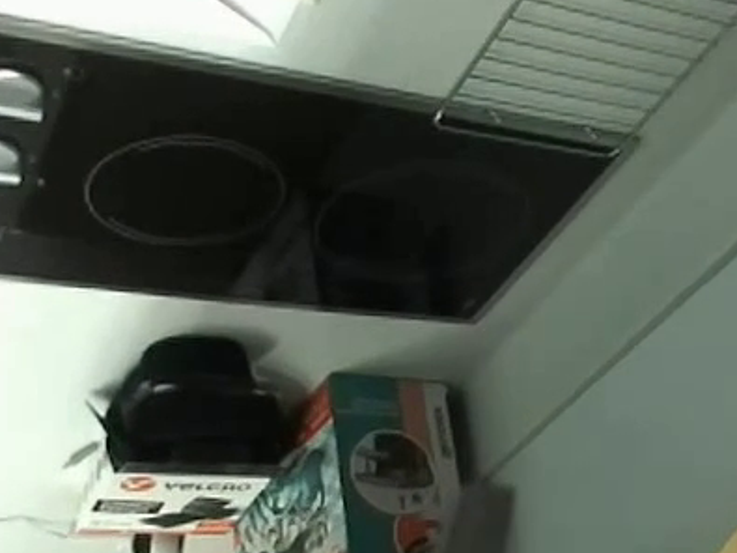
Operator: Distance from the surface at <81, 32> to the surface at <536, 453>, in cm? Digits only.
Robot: 59.3
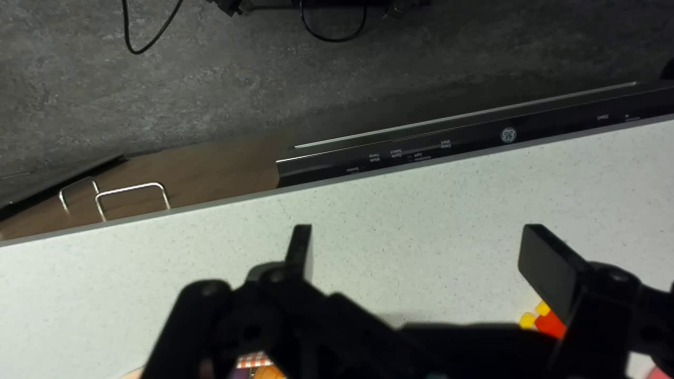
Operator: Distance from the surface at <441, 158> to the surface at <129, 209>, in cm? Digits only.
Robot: 45.9
